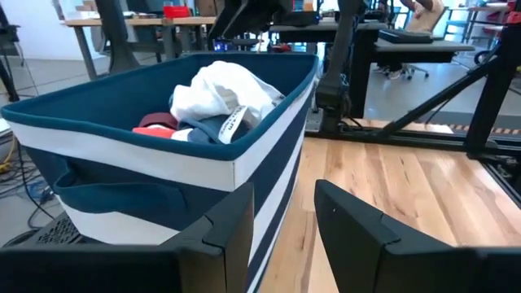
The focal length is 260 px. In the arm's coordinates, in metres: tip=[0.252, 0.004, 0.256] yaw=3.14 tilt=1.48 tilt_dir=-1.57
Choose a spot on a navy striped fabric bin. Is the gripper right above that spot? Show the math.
Navy striped fabric bin: pixel (138, 183)
Going straight down, the gripper lands: below the picture
Error right in the picture ~ -0.119 m
Error up in the picture ~ 0.102 m
Picture right, in the arm's axes = (cos(yaw), sin(yaw)) = (cos(3.14), sin(3.14)) = (-1.000, 0.002)
Picture up, in the arm's axes = (-sin(yaw), cos(yaw)) = (-0.002, -1.000)
Move = error right * picture right + error up * picture up = -0.119 * (-1.000, 0.002) + 0.102 * (-0.002, -1.000) = (0.119, -0.102) m
Target = tip + move = (0.252, 0.004) + (0.119, -0.102) = (0.371, -0.098) m
Distance to move = sqrt(0.119**2 + (-0.102)**2) = 0.157 m
Lined up (within 0.02 m)? 0.157 >= 0.02, so no
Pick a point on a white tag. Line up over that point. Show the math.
White tag: pixel (230, 125)
Going straight down, the gripper lands: below the picture
Error right in the picture ~ -0.048 m
Error up in the picture ~ 0.197 m
Picture right, in the arm's axes = (cos(yaw), sin(yaw)) = (cos(3.14), sin(3.14)) = (-1.000, 0.002)
Picture up, in the arm's axes = (-sin(yaw), cos(yaw)) = (-0.002, -1.000)
Move = error right * picture right + error up * picture up = -0.048 * (-1.000, 0.002) + 0.197 * (-0.002, -1.000) = (0.048, -0.197) m
Target = tip + move = (0.252, 0.004) + (0.048, -0.197) = (0.300, -0.193) m
Distance to move = sqrt(0.048**2 + (-0.197)**2) = 0.203 m
Lined up to begin with (within 0.02 m)? 0.203 >= 0.02, so no
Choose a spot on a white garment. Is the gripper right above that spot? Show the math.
White garment: pixel (225, 88)
Going straight down, the gripper lands: below the picture
Error right in the picture ~ -0.054 m
Error up in the picture ~ 0.218 m
Picture right, in the arm's axes = (cos(yaw), sin(yaw)) = (cos(3.14), sin(3.14)) = (-1.000, 0.002)
Picture up, in the arm's axes = (-sin(yaw), cos(yaw)) = (-0.002, -1.000)
Move = error right * picture right + error up * picture up = -0.054 * (-1.000, 0.002) + 0.218 * (-0.002, -1.000) = (0.054, -0.218) m
Target = tip + move = (0.252, 0.004) + (0.054, -0.218) = (0.306, -0.214) m
Distance to move = sqrt(0.054**2 + (-0.218)**2) = 0.225 m
Lined up (within 0.02 m)? 0.225 >= 0.02, so no
